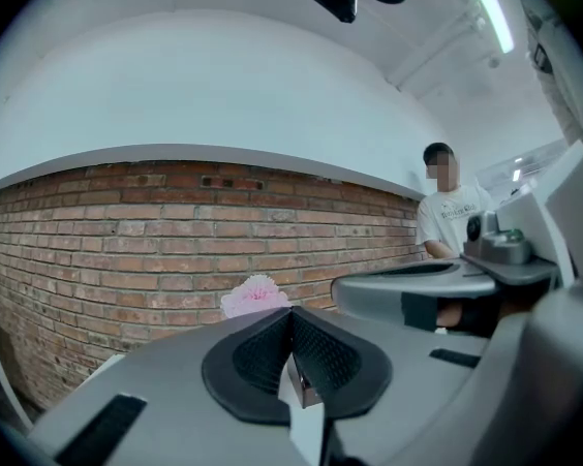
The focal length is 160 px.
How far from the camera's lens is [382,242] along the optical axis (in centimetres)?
77.7

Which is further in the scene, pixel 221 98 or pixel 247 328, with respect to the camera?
pixel 221 98

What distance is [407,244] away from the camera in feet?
2.87

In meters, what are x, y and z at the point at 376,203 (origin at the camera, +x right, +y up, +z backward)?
(0.478, 0.170, -0.806)

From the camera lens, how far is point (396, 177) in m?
0.68

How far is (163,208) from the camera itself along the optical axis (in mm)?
441

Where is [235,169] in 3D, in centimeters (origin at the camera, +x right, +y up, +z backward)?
(-21.3, 24.0, -55.0)

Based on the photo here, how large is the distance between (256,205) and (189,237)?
0.848 feet

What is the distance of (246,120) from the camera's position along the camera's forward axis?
433 mm

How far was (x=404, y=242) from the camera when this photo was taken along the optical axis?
2.829ft

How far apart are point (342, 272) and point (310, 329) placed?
615 millimetres

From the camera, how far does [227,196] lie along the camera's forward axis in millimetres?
527

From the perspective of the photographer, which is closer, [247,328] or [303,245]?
[247,328]

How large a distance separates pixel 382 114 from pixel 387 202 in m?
0.55

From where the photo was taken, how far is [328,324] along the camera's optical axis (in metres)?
0.08

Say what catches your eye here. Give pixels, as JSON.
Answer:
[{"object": "person", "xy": [455, 223]}]

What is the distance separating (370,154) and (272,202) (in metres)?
0.49

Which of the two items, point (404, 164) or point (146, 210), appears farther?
point (404, 164)
